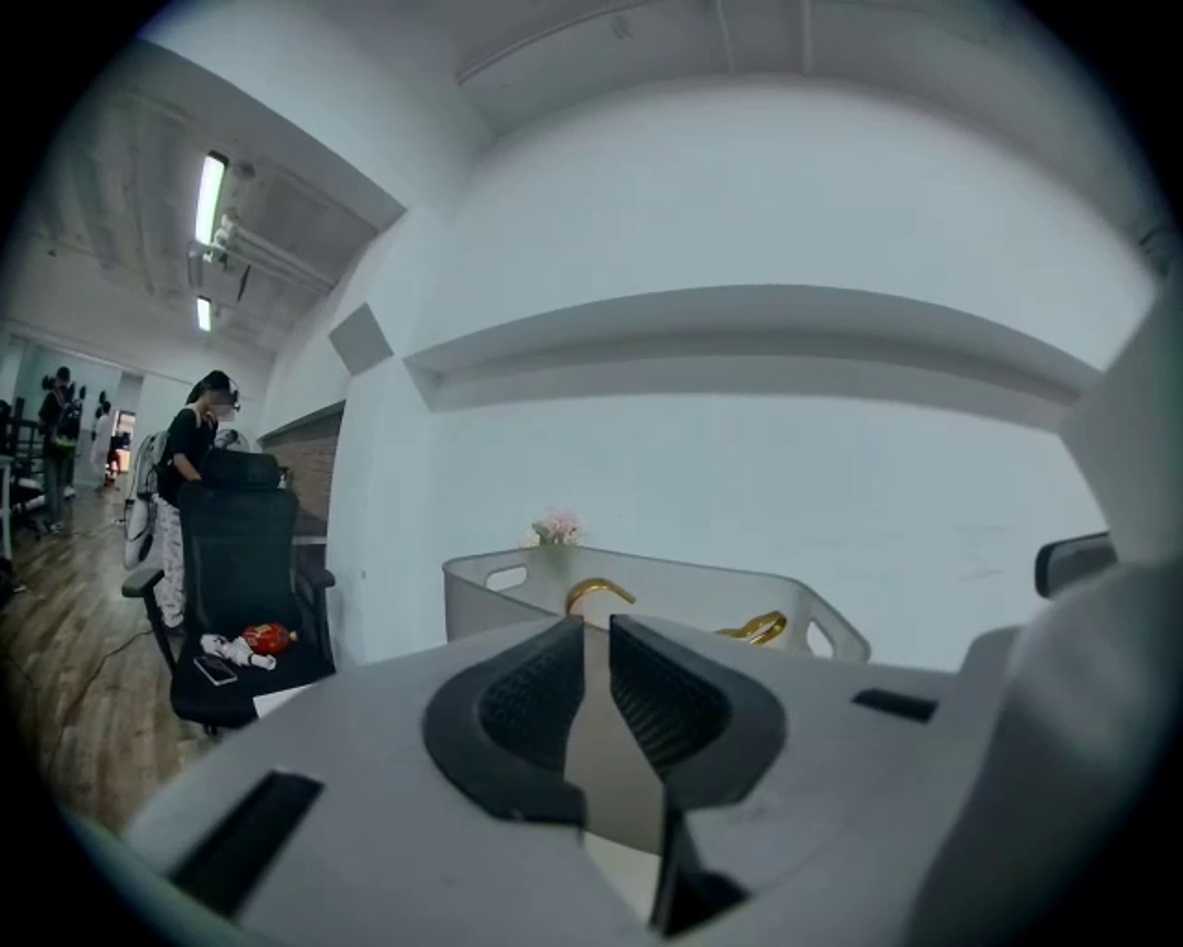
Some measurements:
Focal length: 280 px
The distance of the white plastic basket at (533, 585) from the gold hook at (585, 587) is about 8.7 cm.
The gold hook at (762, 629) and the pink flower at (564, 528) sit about 39.3 cm from each other.
